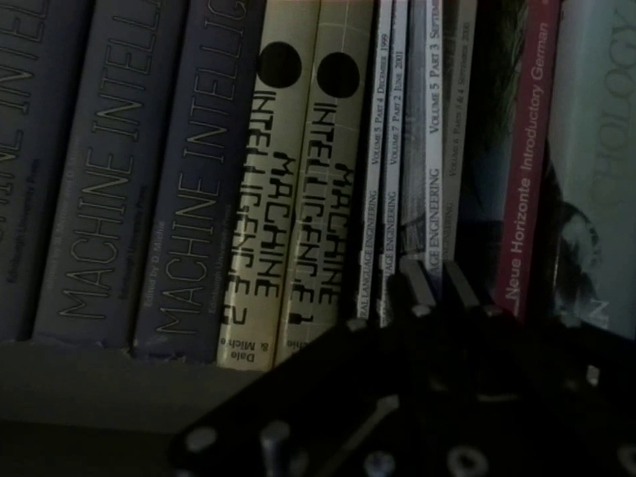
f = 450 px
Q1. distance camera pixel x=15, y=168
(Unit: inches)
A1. 8.0 inches.

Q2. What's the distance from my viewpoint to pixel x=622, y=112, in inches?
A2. 7.5 inches.

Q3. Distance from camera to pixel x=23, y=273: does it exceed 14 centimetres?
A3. Yes.

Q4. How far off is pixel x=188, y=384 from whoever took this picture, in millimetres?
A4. 380 millimetres.

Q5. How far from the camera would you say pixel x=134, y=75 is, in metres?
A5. 0.217 metres.

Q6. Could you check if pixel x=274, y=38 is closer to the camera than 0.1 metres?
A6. No.

